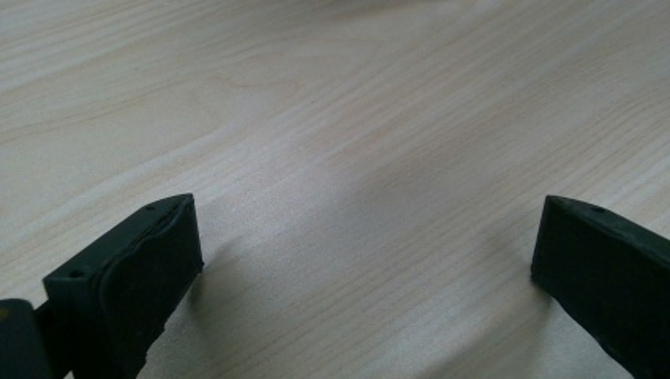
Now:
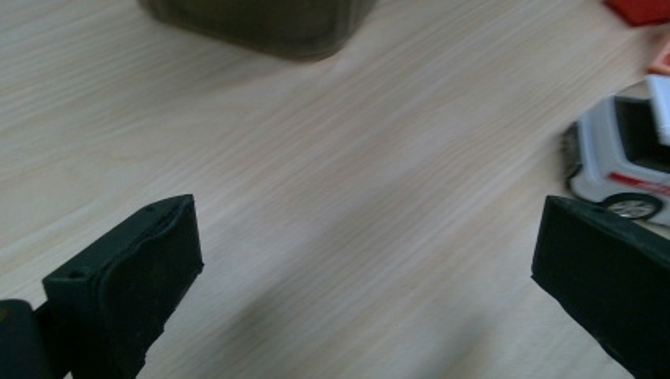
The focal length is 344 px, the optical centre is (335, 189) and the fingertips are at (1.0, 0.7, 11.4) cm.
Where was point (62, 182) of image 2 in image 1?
[183, 106]
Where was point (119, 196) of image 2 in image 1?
[245, 126]
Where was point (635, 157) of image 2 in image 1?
out of view
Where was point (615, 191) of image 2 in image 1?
out of view
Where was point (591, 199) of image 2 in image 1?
out of view
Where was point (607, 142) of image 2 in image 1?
out of view
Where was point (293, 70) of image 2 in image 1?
[430, 3]
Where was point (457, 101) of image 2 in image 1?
[631, 50]
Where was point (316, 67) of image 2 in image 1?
[456, 1]
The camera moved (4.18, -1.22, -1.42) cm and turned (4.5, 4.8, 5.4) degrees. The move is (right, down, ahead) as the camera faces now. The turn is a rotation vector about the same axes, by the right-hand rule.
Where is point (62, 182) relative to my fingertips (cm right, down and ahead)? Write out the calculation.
Match in image 1: (183, 106)
Lens distortion: small
With the camera's turn undone = (183, 106) rotated by (-4.5, -4.8, -5.4) degrees = (143, 148)
Disparity in x = 143 - 62 = 81 px
Pixels from centre = 143 - 335 = -192 px
Depth = (focal length · move right - pixels from centre · move ahead) / disparity = (344 · 4.18 - (-192) · (-1.42)) / 81 = (1437.92 - 272.64) / 81 = 1165.28 / 81 = 14.4 cm
Right of the camera ≈ -11.6 cm
Down from the camera ≈ -0.3 cm
Offset = (right, down, depth) - fingertips = (-11.6, -0.3, 14.4) - (1.0, 0.7, 11.4) = (-12.6, -1.0, 3.0) cm
Between the fingers? no
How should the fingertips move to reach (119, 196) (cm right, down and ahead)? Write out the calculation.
Match in image 1: (245, 126)
Lens distortion: small
With the camera's turn undone = (245, 126) rotated by (-4.5, -4.8, -5.4) degrees = (210, 162)
Disparity in x = 210 - 119 = 91 px
Pixels from centre = 210 - 335 = -125 px
Depth = (focal length · move right - pixels from centre · move ahead) / disparity = (344 · 4.18 - (-125) · (-1.42)) / 91 = (1437.92 - 177.5) / 91 = 1260.42 / 91 = 13.9 cm
Right of the camera = (x - centre x) · depth / focal length = (119 - 335) · 13.9 / 344 = -8.7 cm
Down from the camera = (y - centre y) · depth / focal length = (196 - 189) · 13.9 / 344 = 0.3 cm
Offset = (right, down, depth) - fingertips = (-8.7, 0.3, 13.9) - (1.0, 0.7, 11.4) = (-9.7, -0.4, 2.5) cm
Between the fingers? no
